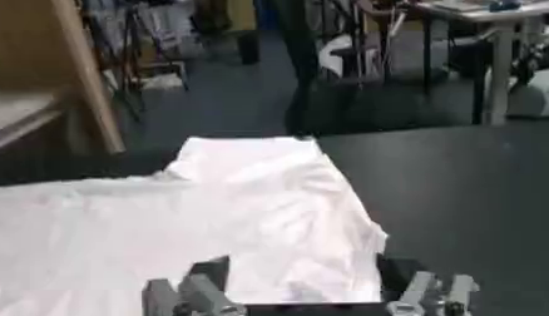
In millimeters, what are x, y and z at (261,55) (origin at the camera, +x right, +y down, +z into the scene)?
(-174, -1383, 5580)

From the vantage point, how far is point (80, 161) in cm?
61.8

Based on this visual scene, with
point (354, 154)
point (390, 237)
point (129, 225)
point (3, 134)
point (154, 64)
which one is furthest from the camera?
point (154, 64)

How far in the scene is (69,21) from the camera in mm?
1038

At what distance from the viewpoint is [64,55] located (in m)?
1.44

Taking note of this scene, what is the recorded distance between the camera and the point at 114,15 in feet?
15.81

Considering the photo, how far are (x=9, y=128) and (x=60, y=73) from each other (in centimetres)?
55.7

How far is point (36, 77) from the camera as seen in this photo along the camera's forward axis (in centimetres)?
146.1

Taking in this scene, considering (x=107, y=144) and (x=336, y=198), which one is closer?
(x=336, y=198)

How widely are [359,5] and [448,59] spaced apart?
5.464ft

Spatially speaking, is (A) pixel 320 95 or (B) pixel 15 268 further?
(A) pixel 320 95

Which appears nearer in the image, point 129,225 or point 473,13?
point 129,225

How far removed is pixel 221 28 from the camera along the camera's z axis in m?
6.41

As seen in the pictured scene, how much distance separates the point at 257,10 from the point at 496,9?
5553 millimetres

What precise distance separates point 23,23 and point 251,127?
1890 mm

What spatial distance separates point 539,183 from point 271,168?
10.84 inches

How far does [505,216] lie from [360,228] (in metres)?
0.13

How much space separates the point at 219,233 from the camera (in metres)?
0.36

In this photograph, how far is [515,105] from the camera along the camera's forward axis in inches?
94.30

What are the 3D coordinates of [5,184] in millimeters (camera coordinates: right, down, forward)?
(-373, 37, 571)

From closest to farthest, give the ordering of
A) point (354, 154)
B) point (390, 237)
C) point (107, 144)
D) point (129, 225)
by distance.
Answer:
point (390, 237), point (129, 225), point (354, 154), point (107, 144)

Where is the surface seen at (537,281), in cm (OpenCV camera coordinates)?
(18.0, 8.4, 27.1)

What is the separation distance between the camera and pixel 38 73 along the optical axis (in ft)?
4.78
